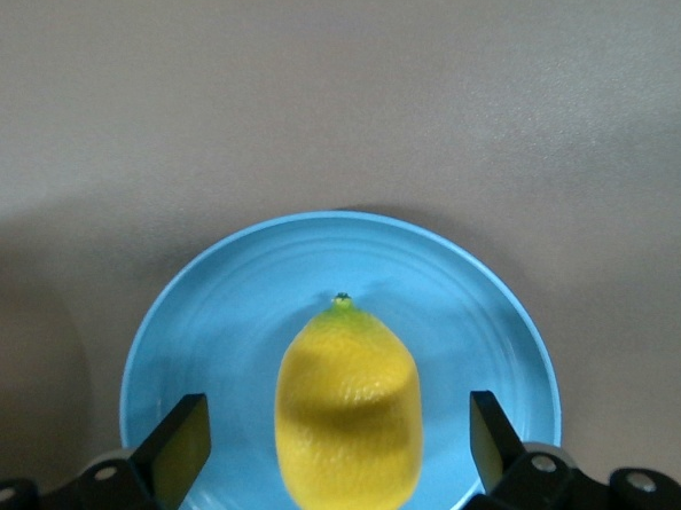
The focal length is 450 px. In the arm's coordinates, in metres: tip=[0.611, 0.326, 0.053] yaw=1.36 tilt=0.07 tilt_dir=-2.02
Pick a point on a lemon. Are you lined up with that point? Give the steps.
Lemon: pixel (346, 410)
Going straight down, the gripper lands at: (340, 398)
Error right in the picture ≈ 0.003 m
Error up in the picture ≈ 0.000 m
Picture right, in the arm's axes = (cos(yaw), sin(yaw)) = (cos(1.36), sin(1.36)) = (0.209, 0.978)
Picture up, in the arm's axes = (-sin(yaw), cos(yaw)) = (-0.978, 0.209)
Move = error right × picture right + error up × picture up = 0.003 × (0.209, 0.978) + 0.000 × (-0.978, 0.209) = (0.001, 0.003) m
Goal = tip + move = (0.611, 0.326) + (0.001, 0.003) = (0.612, 0.329) m
Length of the move = √(0.001² + 0.003²) = 0.003 m
Lined up (within 0.02 m)? 0.003 < 0.02, so yes
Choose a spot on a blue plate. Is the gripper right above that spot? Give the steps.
Blue plate: pixel (208, 316)
Going straight down, the gripper lands at: (340, 398)
Error right in the picture ≈ -0.068 m
Error up in the picture ≈ 0.019 m
Picture right, in the arm's axes = (cos(yaw), sin(yaw)) = (cos(1.36), sin(1.36)) = (0.209, 0.978)
Picture up, in the arm's axes = (-sin(yaw), cos(yaw)) = (-0.978, 0.209)
Move = error right × picture right + error up × picture up = -0.068 × (0.209, 0.978) + 0.019 × (-0.978, 0.209) = (-0.033, -0.063) m
Goal = tip + move = (0.611, 0.326) + (-0.033, -0.063) = (0.578, 0.263) m
Length of the move = √((-0.033)² + (-0.063)²) = 0.071 m
Lined up (within 0.02 m)? 0.071 ≥ 0.02, so no
